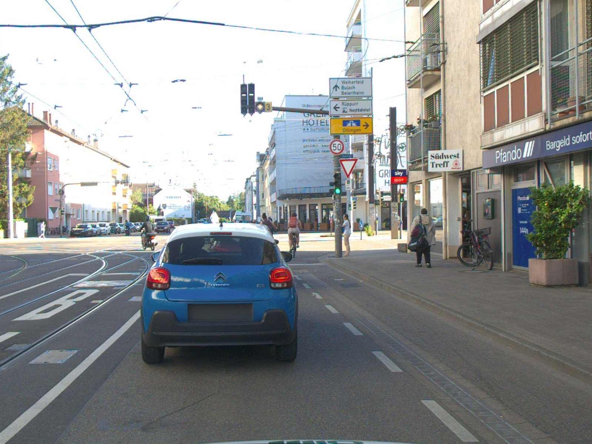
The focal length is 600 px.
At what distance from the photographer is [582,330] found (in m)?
7.49

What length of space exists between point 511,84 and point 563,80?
198 centimetres

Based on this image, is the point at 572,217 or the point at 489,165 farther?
the point at 489,165

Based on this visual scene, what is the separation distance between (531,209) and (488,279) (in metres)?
2.02

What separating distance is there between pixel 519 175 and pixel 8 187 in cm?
6528

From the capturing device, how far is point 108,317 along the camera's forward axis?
943cm

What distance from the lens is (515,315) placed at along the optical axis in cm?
873

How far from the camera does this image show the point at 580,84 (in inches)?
458

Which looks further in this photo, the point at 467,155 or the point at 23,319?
the point at 467,155

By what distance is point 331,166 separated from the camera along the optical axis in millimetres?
74636

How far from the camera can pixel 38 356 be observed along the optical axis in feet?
22.3

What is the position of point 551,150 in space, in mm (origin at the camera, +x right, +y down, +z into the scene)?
(5053, -1346, 11894)

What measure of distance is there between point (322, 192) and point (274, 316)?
68.6 metres

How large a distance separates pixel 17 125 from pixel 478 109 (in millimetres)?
52237

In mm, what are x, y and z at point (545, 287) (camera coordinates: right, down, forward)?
(4707, 1177, 11380)

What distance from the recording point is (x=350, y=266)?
1827 cm

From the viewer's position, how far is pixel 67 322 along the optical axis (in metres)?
9.10

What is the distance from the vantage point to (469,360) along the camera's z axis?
6623 mm

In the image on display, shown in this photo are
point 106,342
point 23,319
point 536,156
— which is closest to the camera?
point 106,342

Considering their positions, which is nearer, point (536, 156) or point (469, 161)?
point (536, 156)

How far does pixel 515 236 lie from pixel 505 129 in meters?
2.71

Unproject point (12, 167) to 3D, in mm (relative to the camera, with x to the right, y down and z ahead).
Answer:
(-28006, -5120, 58358)

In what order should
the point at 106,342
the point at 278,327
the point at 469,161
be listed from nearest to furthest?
the point at 278,327 → the point at 106,342 → the point at 469,161
